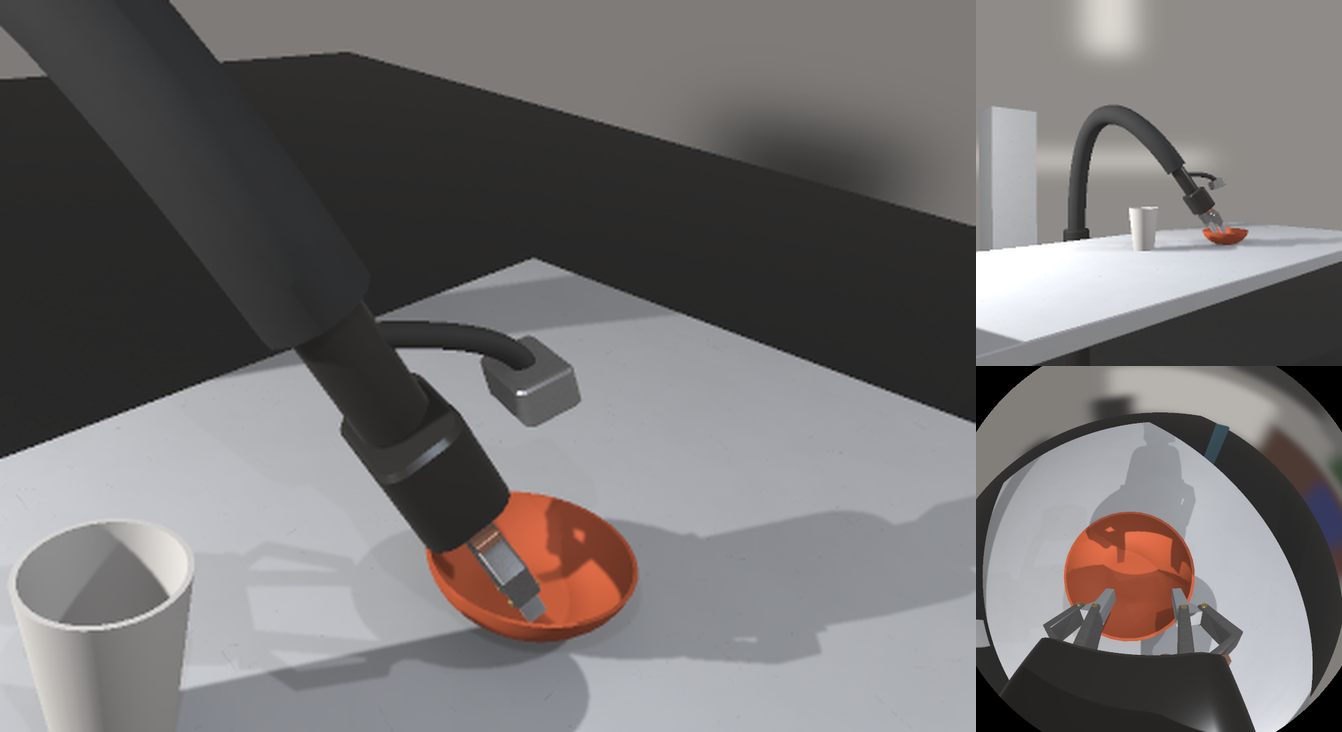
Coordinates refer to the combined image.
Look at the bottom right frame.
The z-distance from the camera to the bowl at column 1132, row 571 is 15.8 centimeters.
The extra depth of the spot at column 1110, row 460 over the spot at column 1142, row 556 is 7.9 centimeters.
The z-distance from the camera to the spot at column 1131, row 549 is 16.8 centimeters.
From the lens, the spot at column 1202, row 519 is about 20.1 centimeters away.
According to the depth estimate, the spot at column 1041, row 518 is 17.6 centimeters from the camera.
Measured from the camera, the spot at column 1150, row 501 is 20.5 centimeters away.
